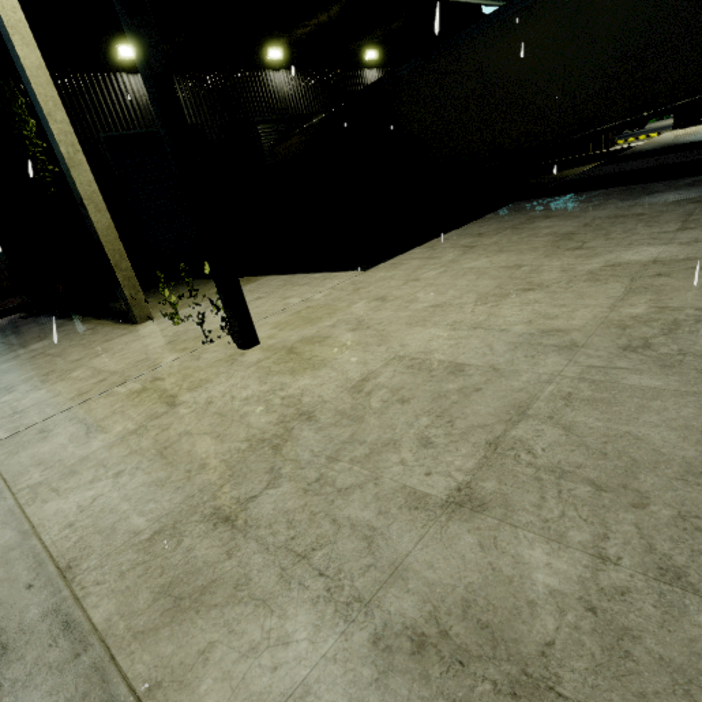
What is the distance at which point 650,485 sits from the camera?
1704 mm

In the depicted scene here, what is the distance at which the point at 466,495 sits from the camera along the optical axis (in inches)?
74.0

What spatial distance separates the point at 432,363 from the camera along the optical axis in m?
3.22

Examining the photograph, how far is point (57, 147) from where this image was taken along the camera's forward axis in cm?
607

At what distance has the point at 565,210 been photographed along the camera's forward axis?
7.80 m

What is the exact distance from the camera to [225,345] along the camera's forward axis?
190 inches

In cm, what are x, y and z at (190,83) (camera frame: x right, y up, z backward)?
(-469, 772, -1322)

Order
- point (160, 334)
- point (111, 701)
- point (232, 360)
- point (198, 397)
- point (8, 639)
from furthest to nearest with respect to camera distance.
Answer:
point (160, 334) > point (232, 360) > point (198, 397) > point (8, 639) > point (111, 701)

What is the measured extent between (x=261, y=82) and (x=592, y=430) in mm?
16244

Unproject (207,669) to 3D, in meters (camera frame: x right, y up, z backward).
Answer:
(-0.48, -1.07, -1.40)

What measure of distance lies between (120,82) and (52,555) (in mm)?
13435

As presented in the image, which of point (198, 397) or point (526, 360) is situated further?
point (198, 397)

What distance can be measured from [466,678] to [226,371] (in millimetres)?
3294

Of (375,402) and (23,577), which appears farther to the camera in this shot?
(375,402)

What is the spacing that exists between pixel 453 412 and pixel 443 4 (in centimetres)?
2547

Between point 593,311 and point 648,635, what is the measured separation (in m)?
2.71

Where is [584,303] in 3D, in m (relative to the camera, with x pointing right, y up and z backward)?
(1.93, 0.38, -3.63)

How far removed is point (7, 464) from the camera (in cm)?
325

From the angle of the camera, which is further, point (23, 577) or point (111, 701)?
point (23, 577)

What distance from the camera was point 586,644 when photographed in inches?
47.9

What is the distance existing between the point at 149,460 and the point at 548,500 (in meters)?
2.38

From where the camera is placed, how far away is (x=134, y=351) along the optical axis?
5474 mm

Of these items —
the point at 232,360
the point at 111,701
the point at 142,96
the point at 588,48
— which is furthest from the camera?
the point at 142,96
